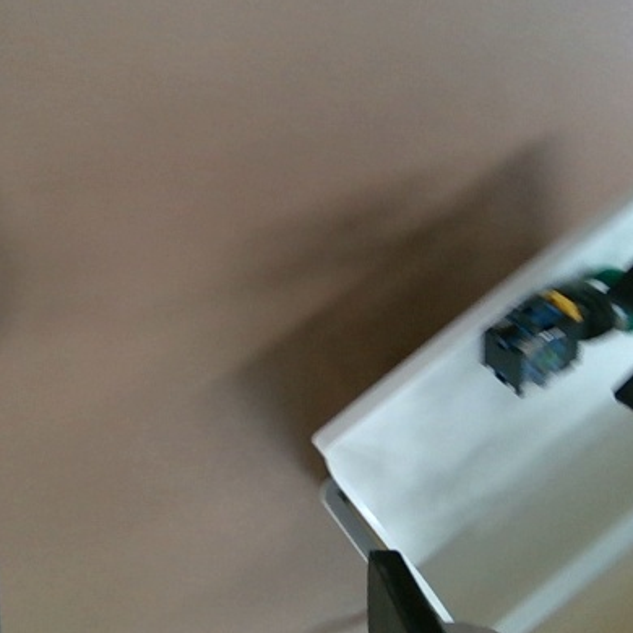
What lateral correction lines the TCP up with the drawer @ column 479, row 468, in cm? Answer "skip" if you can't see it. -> Right: 18.7 centimeters.
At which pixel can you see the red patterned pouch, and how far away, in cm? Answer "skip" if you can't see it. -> skip
